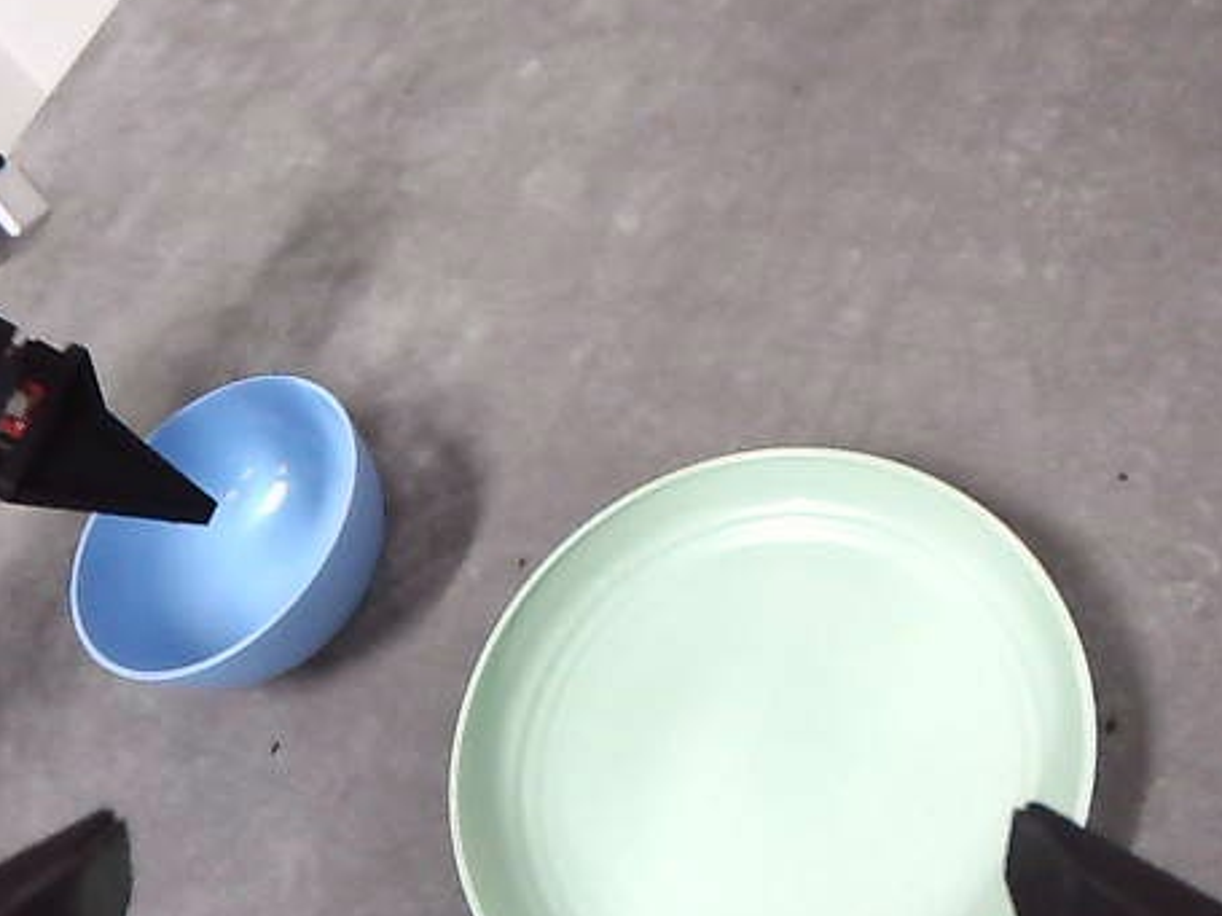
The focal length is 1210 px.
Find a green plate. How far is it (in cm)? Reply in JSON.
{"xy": [766, 713], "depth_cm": 38.3}
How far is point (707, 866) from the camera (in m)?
0.37
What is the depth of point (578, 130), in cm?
57.1
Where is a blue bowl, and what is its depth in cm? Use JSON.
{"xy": [216, 605], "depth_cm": 51.0}
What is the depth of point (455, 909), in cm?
40.5
